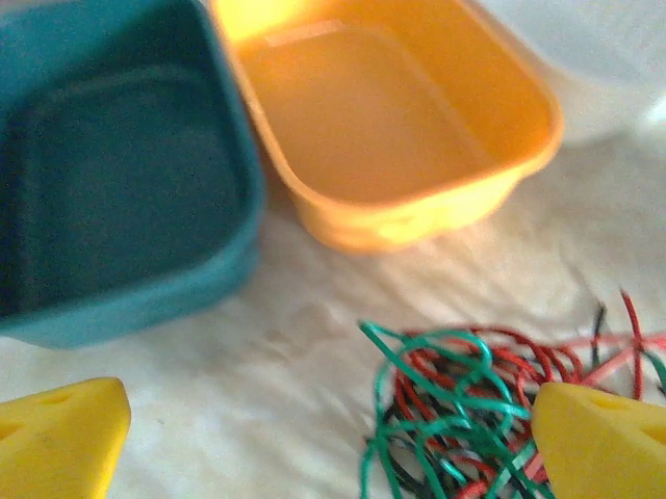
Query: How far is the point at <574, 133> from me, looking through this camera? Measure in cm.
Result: Approximately 27.9 cm.
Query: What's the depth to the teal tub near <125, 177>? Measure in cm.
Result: Approximately 28.3 cm.
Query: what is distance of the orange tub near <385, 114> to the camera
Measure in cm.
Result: Approximately 31.0 cm.
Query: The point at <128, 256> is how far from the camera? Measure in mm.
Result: Approximately 253 mm.
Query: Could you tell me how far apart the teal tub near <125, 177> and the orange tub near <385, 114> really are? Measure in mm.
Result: Approximately 194 mm.
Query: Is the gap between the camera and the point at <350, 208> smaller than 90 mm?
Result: No.
